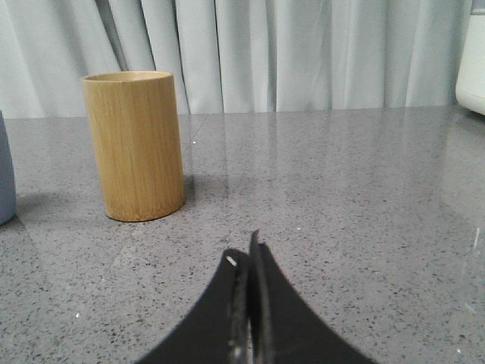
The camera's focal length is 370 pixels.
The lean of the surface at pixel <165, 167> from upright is 3°.
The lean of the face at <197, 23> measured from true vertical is 2°.
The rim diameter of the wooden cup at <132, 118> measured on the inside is 73mm.
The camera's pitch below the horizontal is 23°.
